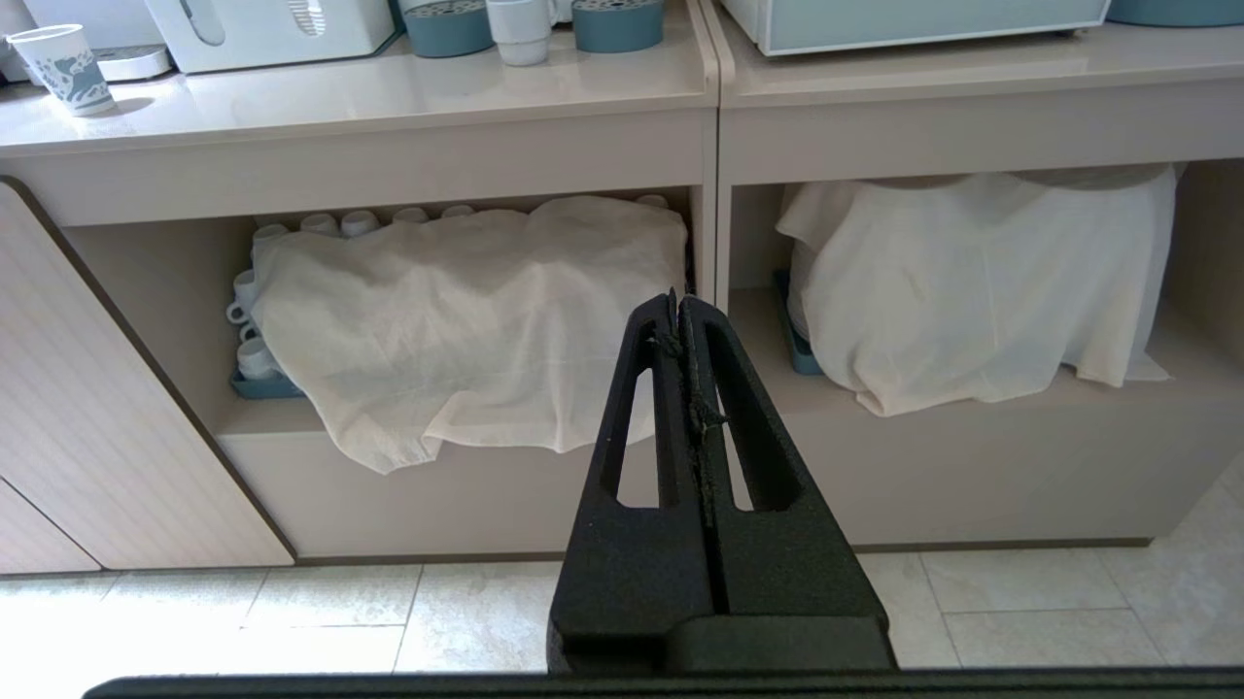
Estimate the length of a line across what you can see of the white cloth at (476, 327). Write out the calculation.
Actual span ≈ 38.7 cm
Opposite edges: (462, 216), (492, 445)
Apparent span = √((492 - 462)² + (445 - 216)²) = 231 px
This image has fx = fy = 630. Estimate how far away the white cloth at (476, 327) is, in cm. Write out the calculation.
Depth = focal length · actual span / apparent span = 630 · 38.7 / 231 = 105.5 cm
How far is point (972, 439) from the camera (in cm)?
98.7
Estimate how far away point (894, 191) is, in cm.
83.7
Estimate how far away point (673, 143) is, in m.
0.692
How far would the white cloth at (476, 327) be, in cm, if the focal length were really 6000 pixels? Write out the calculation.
Depth = focal length · actual span / apparent span = 6000 · 38.7 / 231 = 1005.2 cm
